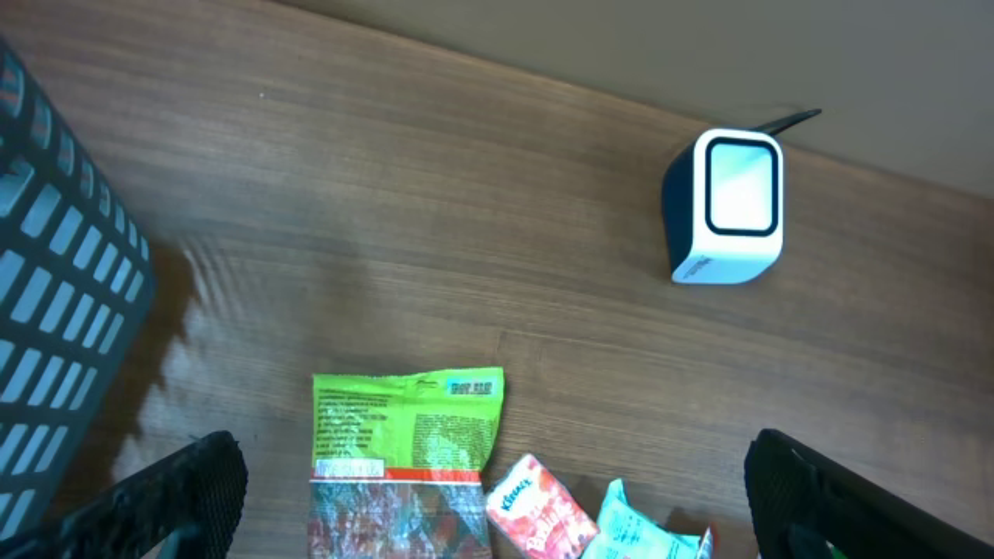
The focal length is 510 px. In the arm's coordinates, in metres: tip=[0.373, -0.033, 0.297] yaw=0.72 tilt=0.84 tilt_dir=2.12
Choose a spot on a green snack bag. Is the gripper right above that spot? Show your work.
Green snack bag: pixel (406, 427)
Spot straight below the gripper: (421, 470)
Offset right in the picture ≈ -0.012 m
Offset up in the picture ≈ 0.028 m
Picture right, in the arm's axes = (cos(yaw), sin(yaw)) = (cos(0.72), sin(0.72)) = (0.752, 0.659)
Picture up, in the arm's axes = (-sin(yaw), cos(yaw)) = (-0.659, 0.752)
Move = offset right × picture right + offset up × picture up = -0.012 × (0.752, 0.659) + 0.028 × (-0.659, 0.752) = (-0.027, 0.013) m
Target = tip + move = (0.373, -0.033) + (-0.027, 0.013) = (0.346, -0.020) m
Length of the move = √((-0.027)² + 0.013²) = 0.030 m
Lined up (within 0.02 m)? 0.030 ≥ 0.02, so no
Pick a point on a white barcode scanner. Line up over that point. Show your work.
White barcode scanner: pixel (722, 184)
Spot straight below the gripper: (421, 470)
Offset right in the picture ≈ 0.239 m
Offset up in the picture ≈ 0.230 m
Picture right, in the arm's axes = (cos(yaw), sin(yaw)) = (cos(0.72), sin(0.72)) = (0.752, 0.659)
Picture up, in the arm's axes = (-sin(yaw), cos(yaw)) = (-0.659, 0.752)
Move = offset right × picture right + offset up × picture up = 0.239 × (0.752, 0.659) + 0.230 × (-0.659, 0.752) = (0.028, 0.330) m
Target = tip + move = (0.373, -0.033) + (0.028, 0.330) = (0.401, 0.297) m
Length of the move = √(0.028² + 0.330²) = 0.331 m
Lined up before moving (within 0.02 m)? 0.331 ≥ 0.02, so no
